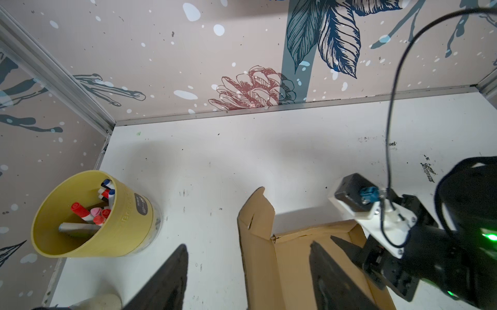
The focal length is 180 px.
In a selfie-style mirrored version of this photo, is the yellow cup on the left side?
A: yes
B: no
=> B
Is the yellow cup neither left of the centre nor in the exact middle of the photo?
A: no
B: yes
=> A
